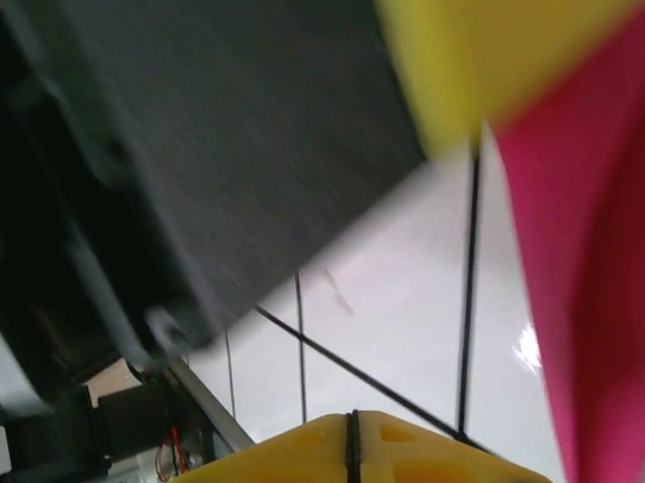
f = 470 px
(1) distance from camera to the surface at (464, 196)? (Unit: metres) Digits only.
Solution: 0.133
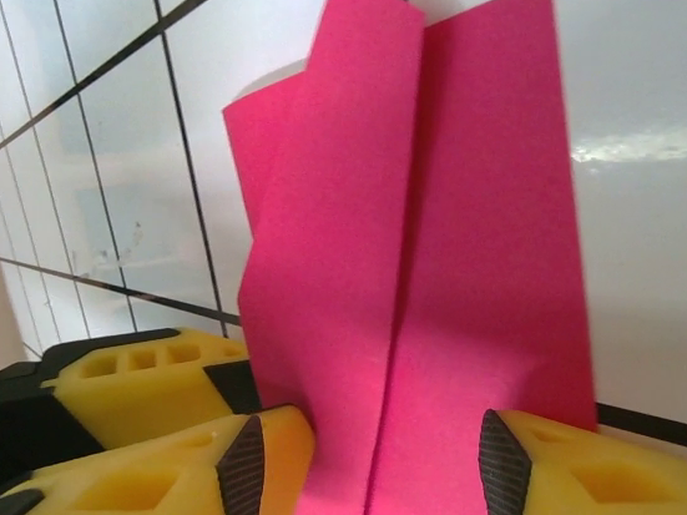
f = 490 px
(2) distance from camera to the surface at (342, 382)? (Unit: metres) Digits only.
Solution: 0.123
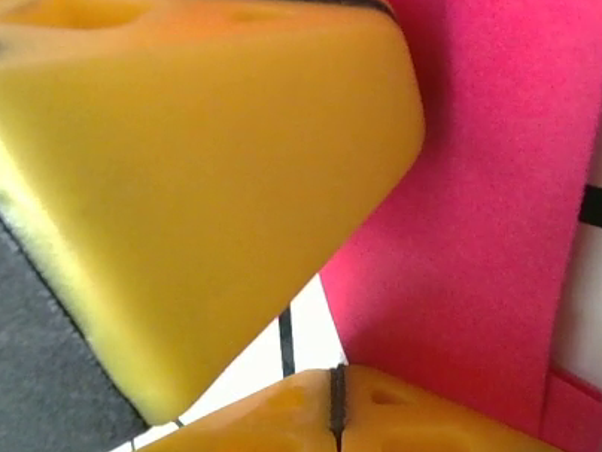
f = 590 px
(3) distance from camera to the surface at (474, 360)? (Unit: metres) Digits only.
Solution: 0.071
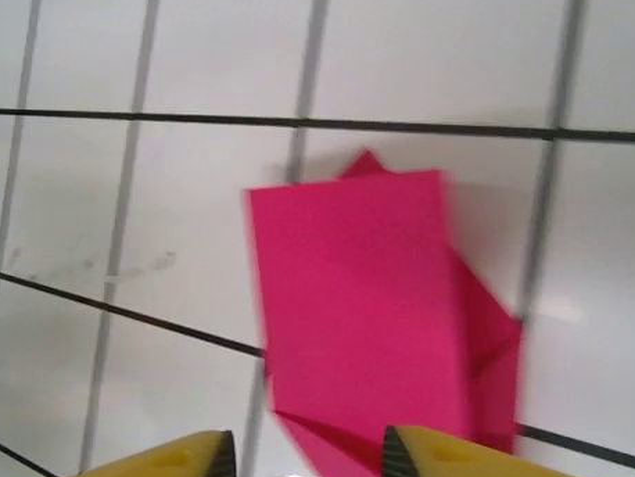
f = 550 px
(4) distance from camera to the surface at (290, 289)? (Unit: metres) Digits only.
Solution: 0.206
